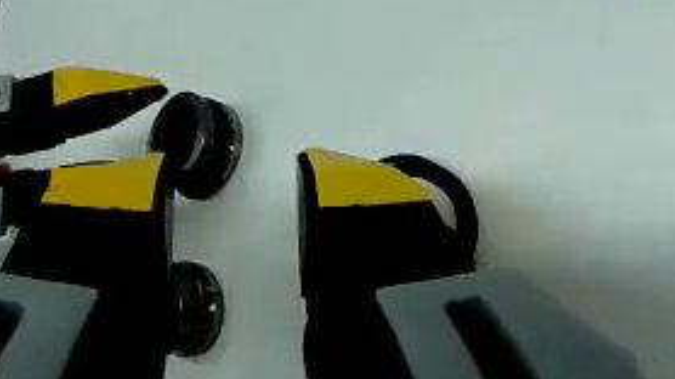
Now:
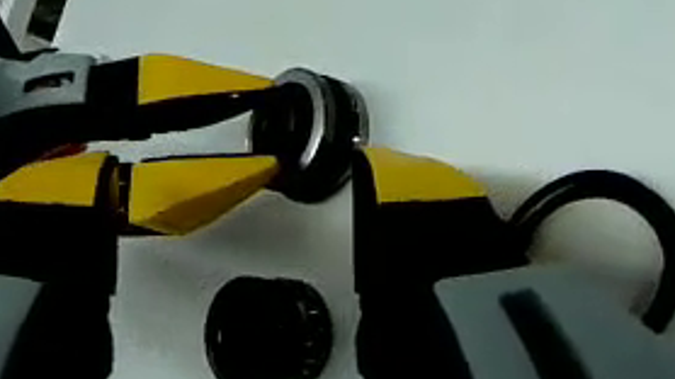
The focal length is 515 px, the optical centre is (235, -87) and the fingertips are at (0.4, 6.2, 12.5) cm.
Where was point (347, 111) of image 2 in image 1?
[225, 126]
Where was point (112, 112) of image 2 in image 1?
[34, 121]
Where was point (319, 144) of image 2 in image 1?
[200, 151]
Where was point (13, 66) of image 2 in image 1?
out of view
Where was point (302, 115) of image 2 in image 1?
[188, 129]
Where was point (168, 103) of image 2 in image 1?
[81, 103]
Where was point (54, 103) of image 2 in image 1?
out of view
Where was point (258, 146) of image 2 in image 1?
[159, 155]
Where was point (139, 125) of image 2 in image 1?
[56, 133]
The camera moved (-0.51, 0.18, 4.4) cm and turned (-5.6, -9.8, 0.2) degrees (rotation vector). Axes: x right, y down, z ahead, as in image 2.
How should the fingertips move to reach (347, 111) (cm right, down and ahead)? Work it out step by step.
Match in image 1: (225, 126)
Lens distortion: large, but it mostly cancels out here
Without the rotation = (225, 126) rotated by (5.6, 9.8, -0.2) degrees = (313, 71)
Shift in y = 71 − 111 = -40 px
Pixels from centre = 71 − (-87) = 158 px
Depth = (focal length × move down − pixels from centre × move ahead) ÷ shift = (515 × 0.18 − 158 × 4.4) ÷ (-40) = (92.7 − 695.2) ÷ (-40) = -602.5 ÷ (-40) = 15.1 cm
Right of the camera ≈ 3.5 cm
Down from the camera ≈ 6.2 cm
From the fingertips = (right, down, depth) − fingertips = (3.5, 6.2, 15.1) − (0.4, 6.2, 12.5) = (3.1, 0.0, 2.6) cm
If I closed now, would that point be between the fingertips? no
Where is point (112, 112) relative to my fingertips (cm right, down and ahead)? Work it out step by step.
Match in image 1: (34, 121)
Lens distortion: too large to triangulate
Depth by eye ≈ 17.1 cm
Right of the camera ≈ -4.4 cm
Down from the camera ≈ 7.1 cm
From the fingertips = (right, down, depth) − fingertips = (-4.4, 7.1, 17.1) − (0.4, 6.2, 12.5) = (-4.8, 0.9, 4.6) cm
If I closed now, would that point be between the fingertips? no
